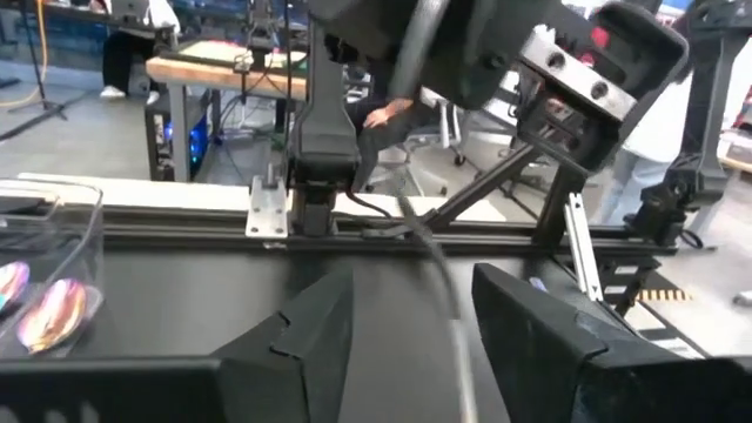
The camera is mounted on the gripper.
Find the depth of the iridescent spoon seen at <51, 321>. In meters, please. 0.30 m
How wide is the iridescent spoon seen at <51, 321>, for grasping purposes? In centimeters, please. 4 cm
